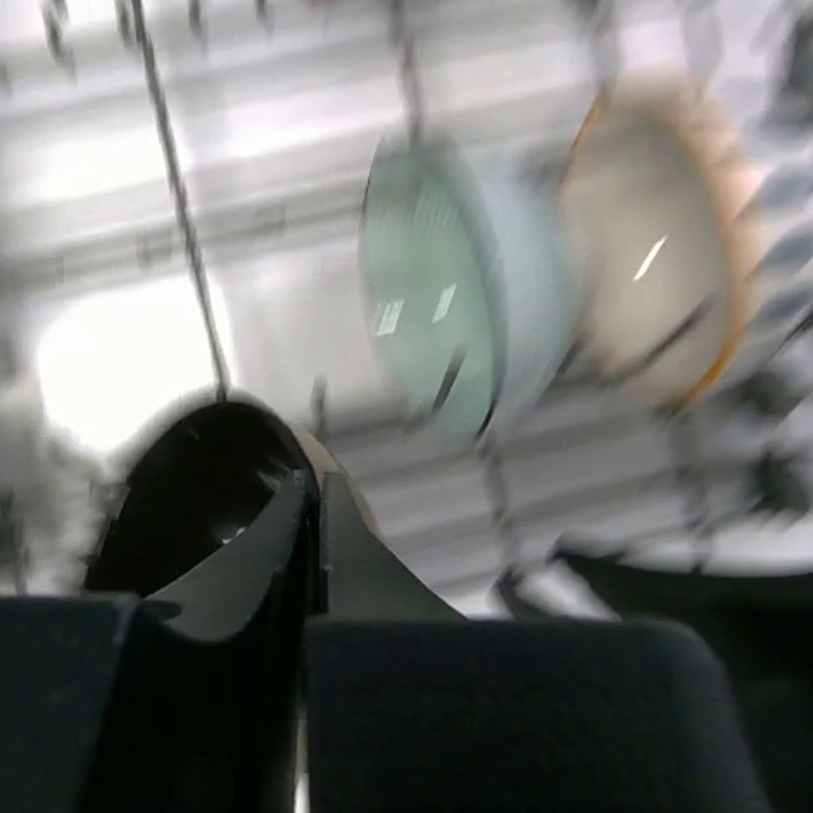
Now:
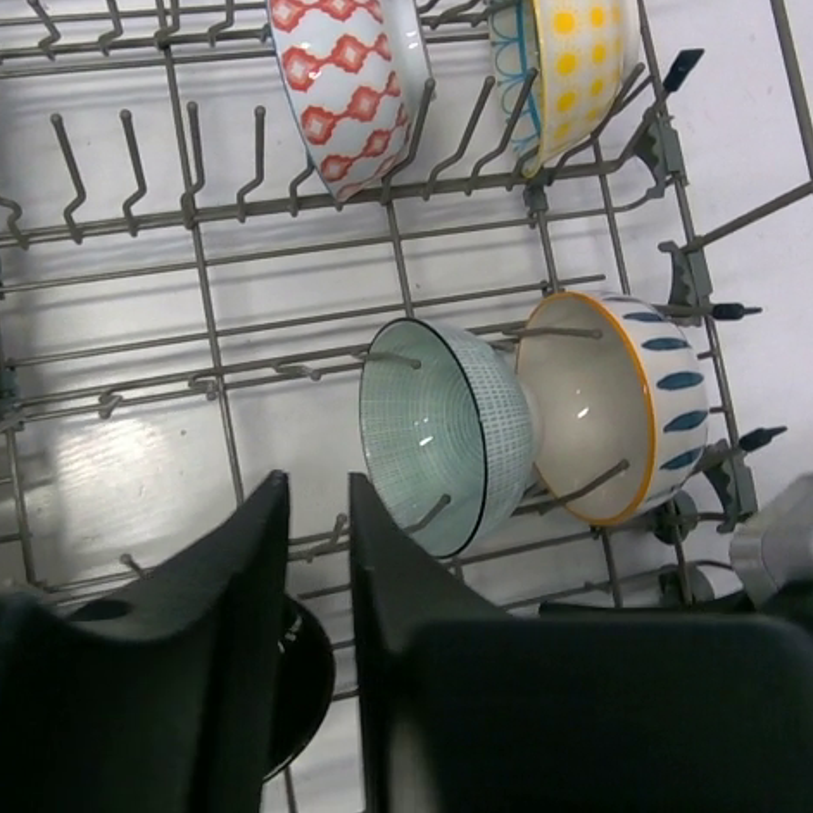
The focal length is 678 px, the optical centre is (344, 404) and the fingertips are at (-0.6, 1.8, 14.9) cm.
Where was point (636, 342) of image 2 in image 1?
[714, 161]
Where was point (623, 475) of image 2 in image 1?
[693, 343]
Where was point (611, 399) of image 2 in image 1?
[680, 243]
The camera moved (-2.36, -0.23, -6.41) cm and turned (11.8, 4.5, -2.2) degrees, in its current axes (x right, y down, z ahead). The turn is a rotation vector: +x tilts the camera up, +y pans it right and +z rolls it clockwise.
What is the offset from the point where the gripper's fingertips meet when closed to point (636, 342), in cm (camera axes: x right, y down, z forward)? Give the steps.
Match in image 1: (714, 161)
Lens distortion: too large to triangulate
Depth ~ 28.2 cm
Right of the camera = (x - centre x) * depth / focal length = (636 - 344) * 28.2 / 678 = 12.1 cm
Down from the camera = (y - centre y) * depth / focal length = (342 - 404) * 28.2 / 678 = -2.6 cm
From the fingertips = (right, down, depth) - fingertips = (12.1, -2.6, 28.2) - (-0.6, 1.8, 14.9) = (12.7, -4.4, 13.3) cm
Would the fingertips close on that exact spot? no
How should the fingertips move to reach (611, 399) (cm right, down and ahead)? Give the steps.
Match in image 1: (680, 243)
Lens distortion: small
Without the rotation = (680, 243) rotated by (-11.8, -4.5, 2.2) degrees = (612, 400)
Parallax in x = 612 - 611 = 1 px, too small to triangulate
Depth ~ 31.2 cm
Right of the camera = (x - centre x) * depth / focal length = (611 - 344) * 31.2 / 678 = 12.3 cm
Down from the camera = (y - centre y) * depth / focal length = (399 - 404) * 31.2 / 678 = -0.2 cm
From the fingertips = (right, down, depth) - fingertips = (12.3, -0.2, 31.2) - (-0.6, 1.8, 14.9) = (12.9, -2.0, 16.3) cm
Would the fingertips close on that exact spot? no
